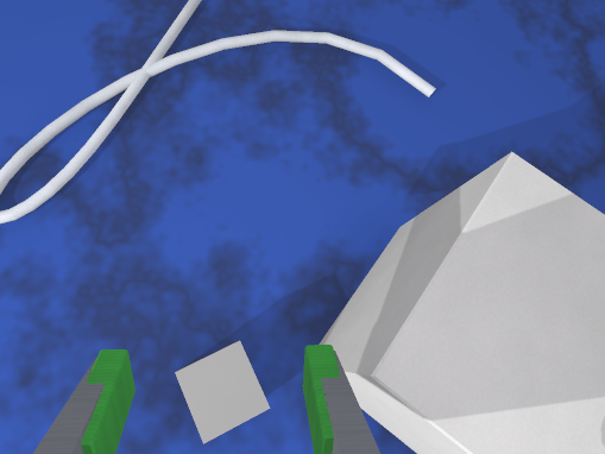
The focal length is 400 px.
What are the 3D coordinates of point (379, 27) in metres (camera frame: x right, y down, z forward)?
(0.052, -0.140, 0.288)

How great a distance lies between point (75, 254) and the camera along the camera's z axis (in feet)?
0.66

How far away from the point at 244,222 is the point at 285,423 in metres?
0.11

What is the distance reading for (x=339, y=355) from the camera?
0.541 ft

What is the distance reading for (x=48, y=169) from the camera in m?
0.21

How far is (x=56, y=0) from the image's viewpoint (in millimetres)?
244

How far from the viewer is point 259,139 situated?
244mm

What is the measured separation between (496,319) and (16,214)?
226 millimetres

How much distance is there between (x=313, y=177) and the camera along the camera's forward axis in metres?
0.24

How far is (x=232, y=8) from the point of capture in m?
0.27

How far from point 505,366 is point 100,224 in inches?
7.76

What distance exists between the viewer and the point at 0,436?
0.17m

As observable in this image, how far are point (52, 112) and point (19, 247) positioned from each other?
0.277ft

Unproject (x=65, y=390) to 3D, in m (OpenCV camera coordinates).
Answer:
(-0.118, 0.081, 0.182)

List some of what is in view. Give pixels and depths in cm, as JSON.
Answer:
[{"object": "block", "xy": [221, 391], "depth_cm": 16.9}, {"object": "box", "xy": [555, 358], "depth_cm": 13.4}]
